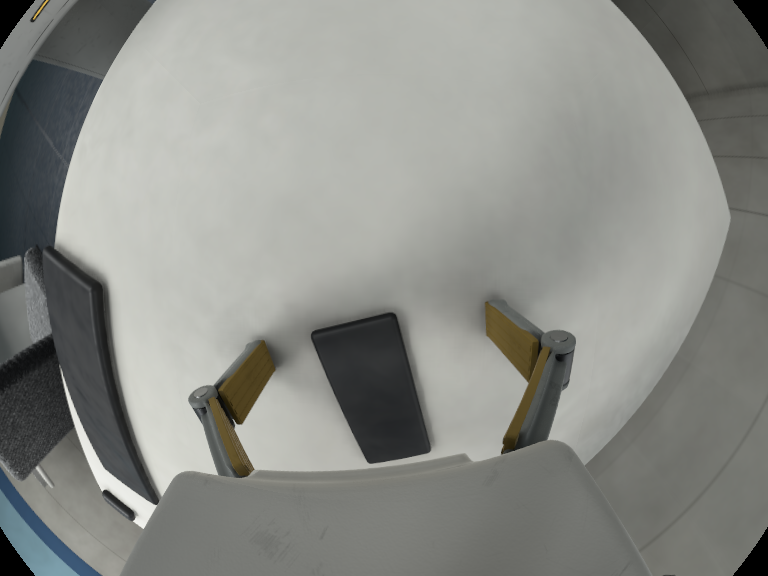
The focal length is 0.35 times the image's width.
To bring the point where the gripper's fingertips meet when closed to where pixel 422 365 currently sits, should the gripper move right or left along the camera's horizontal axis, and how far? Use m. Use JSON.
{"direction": "right", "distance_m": 0.031}

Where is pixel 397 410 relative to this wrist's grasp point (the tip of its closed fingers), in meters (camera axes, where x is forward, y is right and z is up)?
(0.007, 0.015, -0.053)

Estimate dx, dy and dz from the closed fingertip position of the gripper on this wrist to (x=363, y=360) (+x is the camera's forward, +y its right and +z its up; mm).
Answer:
(-5, -7, -12)

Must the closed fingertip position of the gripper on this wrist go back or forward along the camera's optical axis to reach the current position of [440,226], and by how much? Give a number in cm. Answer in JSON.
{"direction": "back", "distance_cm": 1.9}

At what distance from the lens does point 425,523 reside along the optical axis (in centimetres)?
3.2

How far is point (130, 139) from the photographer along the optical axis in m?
0.12

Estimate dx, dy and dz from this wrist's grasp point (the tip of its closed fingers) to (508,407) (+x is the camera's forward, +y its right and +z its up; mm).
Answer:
(20, 106, -64)

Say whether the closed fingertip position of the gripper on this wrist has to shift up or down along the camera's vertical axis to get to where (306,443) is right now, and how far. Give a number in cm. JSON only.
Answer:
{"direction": "down", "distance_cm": 9.7}

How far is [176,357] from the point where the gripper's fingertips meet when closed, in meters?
0.17

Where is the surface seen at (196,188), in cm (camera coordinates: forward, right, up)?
(13.9, -12.1, 6.4)

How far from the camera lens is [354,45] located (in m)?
0.12

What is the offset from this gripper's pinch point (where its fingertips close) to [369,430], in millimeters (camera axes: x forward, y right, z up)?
(12, -5, -72)

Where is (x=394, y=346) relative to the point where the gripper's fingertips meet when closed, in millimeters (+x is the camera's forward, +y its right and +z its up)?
(-8, 12, -3)

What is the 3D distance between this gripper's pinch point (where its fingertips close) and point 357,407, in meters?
0.05

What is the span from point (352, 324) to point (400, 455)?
12.2 centimetres

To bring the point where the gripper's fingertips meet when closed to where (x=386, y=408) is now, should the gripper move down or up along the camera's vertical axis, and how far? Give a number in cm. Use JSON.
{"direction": "down", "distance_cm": 5.1}

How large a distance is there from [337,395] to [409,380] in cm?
4.9

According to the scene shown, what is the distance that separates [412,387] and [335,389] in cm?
5.1

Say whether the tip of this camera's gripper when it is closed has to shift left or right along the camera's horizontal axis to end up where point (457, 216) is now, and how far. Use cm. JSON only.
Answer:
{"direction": "right", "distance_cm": 4.8}

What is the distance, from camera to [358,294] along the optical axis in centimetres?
16.0
